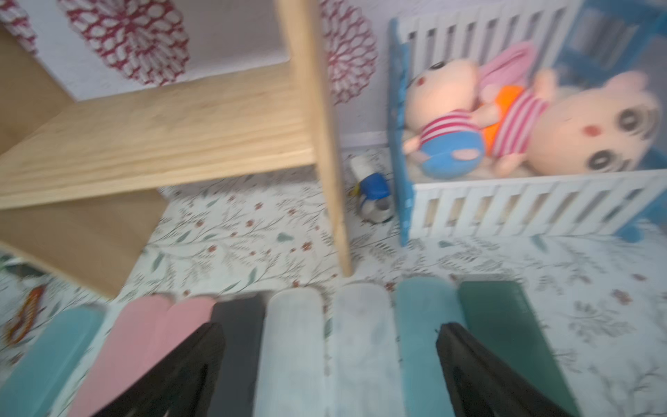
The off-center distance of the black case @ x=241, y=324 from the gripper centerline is 12 cm to the left.
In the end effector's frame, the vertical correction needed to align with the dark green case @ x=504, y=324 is 14 cm down.
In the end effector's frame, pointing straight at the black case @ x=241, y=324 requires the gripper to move down.
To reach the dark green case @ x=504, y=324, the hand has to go right.
